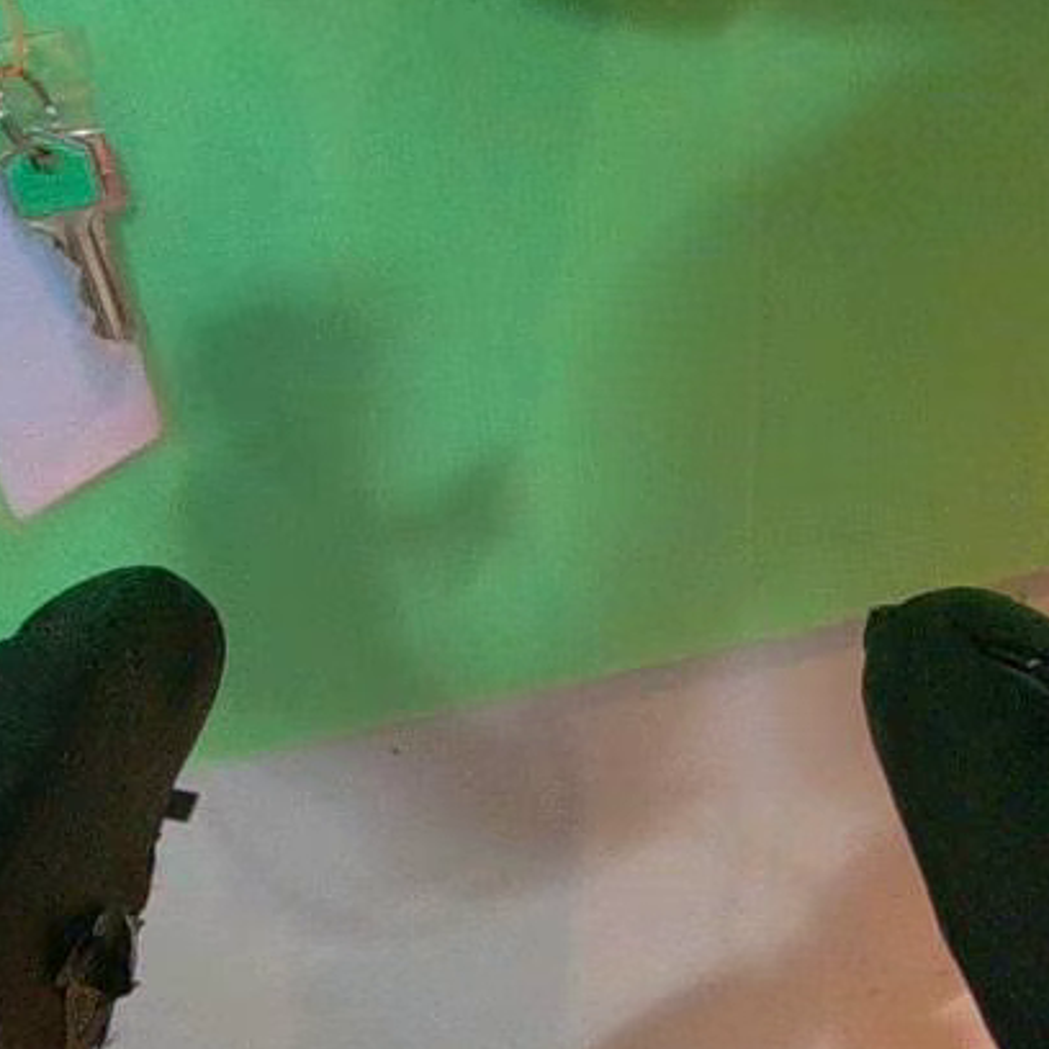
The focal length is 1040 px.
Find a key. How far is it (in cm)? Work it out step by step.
Location: (55, 178)
Endpoints: (36, 138), (123, 341)
Size in the image = sqrt((123 - 36)**2 + (341 - 138)**2) = 221 px
Real size ~ 5.0 cm
Distance from the camera = focal length * real size / size in the image = 1040 * 5.0 / 221 = 23.5 cm
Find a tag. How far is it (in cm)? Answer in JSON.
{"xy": [60, 402], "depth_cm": 25.2}
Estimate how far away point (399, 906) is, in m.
0.473
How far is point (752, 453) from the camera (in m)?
0.341
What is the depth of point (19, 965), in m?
0.063
